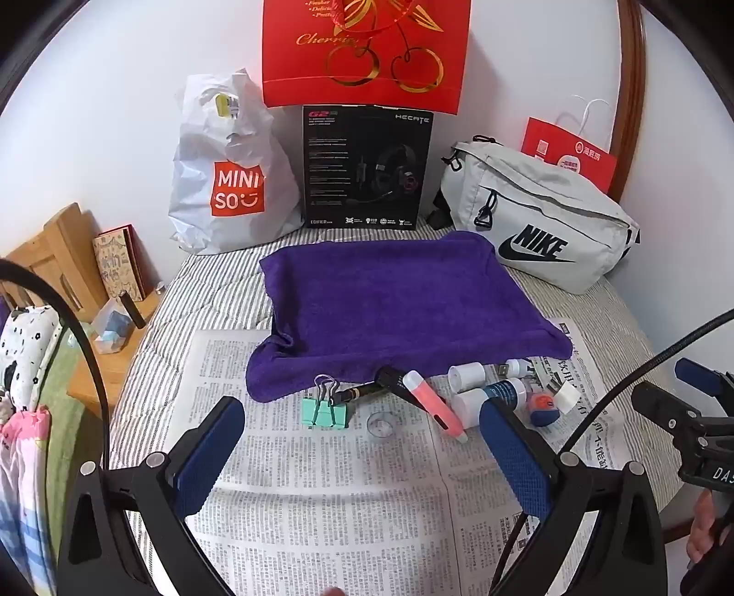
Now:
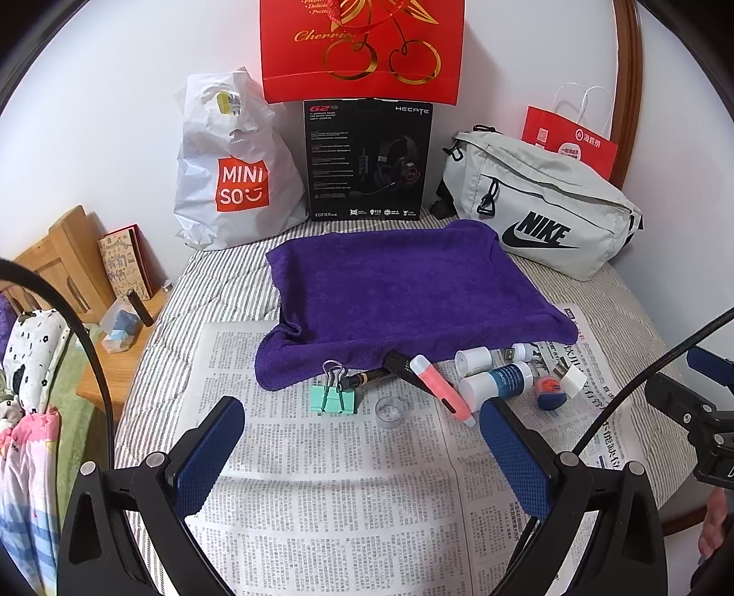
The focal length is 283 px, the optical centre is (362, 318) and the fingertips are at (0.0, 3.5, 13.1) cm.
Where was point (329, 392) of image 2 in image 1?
[321, 405]
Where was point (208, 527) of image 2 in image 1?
[198, 537]
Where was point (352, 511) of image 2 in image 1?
[342, 526]
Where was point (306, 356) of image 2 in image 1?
[298, 369]
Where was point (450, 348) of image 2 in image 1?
[444, 362]
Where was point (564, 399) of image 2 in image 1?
[557, 415]
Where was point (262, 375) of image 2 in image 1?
[253, 386]
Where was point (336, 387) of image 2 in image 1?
[328, 401]
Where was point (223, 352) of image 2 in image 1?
[214, 361]
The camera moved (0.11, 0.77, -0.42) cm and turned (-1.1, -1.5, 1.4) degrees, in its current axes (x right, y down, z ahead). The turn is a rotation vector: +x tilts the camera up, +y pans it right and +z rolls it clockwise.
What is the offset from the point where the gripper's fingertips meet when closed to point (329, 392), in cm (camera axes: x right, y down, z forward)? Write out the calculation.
Match in image 1: (321, 405)
Lens distortion: small
With the camera's turn undone = (321, 405) rotated by (1.1, 1.5, -1.4) degrees = (331, 400)
Parallax in y = 400 - 392 = 8 px, too small to triangulate
Estimated depth ≈ 25.6 cm
Right of the camera ≈ -3.1 cm
Down from the camera ≈ 6.9 cm
Offset = (right, down, depth) - fingertips = (-3.1, 6.9, 25.6) - (0.0, 3.5, 13.1) = (-3.1, 3.4, 12.5) cm
Would closing now pinch that exact spot? no
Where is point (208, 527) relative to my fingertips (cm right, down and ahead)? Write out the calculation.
Match in image 1: (198, 537)
Lens distortion: too large to triangulate
Estimated depth ≈ 16.8 cm
Right of the camera ≈ -13.5 cm
Down from the camera ≈ 18.2 cm
Offset = (right, down, depth) - fingertips = (-13.5, 18.2, 16.8) - (0.0, 3.5, 13.1) = (-13.5, 14.7, 3.7) cm
Would closing now pinch that exact spot? no
